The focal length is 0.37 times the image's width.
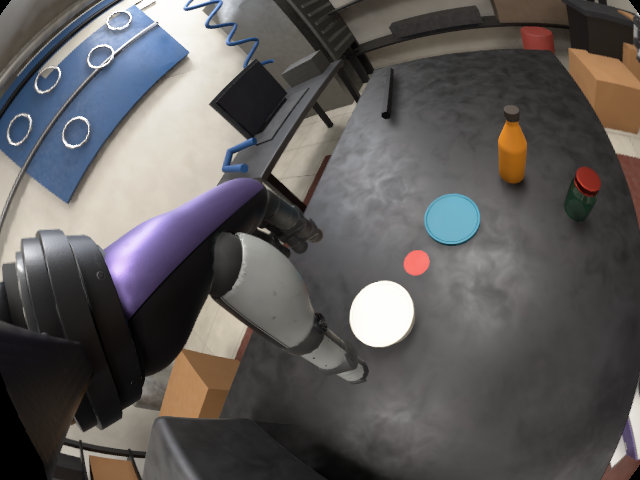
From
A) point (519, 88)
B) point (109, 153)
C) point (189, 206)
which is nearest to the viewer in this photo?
point (189, 206)

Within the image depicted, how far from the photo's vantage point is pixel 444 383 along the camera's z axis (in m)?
0.319

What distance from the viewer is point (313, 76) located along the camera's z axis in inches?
70.63

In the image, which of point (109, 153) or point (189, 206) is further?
point (109, 153)

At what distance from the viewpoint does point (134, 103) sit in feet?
4.869

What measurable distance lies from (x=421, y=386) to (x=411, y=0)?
3.492 m

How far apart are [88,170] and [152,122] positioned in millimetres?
803

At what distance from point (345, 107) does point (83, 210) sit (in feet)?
10.273

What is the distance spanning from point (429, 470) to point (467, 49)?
3.700 metres

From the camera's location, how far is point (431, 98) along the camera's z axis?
0.669 metres

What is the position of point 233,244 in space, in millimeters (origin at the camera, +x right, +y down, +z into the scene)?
(-48, 2, 125)

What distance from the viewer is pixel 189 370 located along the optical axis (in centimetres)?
114.4

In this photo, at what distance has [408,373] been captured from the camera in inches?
14.37

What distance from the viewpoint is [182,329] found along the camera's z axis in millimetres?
85

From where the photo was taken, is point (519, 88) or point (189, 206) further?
point (519, 88)

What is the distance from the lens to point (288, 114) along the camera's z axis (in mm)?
1563

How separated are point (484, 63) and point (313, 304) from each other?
1108mm

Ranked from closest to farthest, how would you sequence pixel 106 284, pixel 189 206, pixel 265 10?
pixel 106 284 → pixel 189 206 → pixel 265 10

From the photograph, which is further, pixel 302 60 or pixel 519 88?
pixel 302 60

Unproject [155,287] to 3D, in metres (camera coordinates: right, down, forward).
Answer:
(-0.064, 0.018, 0.075)

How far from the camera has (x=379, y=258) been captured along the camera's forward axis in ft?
1.706

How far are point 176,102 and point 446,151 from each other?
2.601 meters

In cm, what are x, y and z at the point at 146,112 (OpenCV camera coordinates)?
(-173.6, -127.6, 166.4)
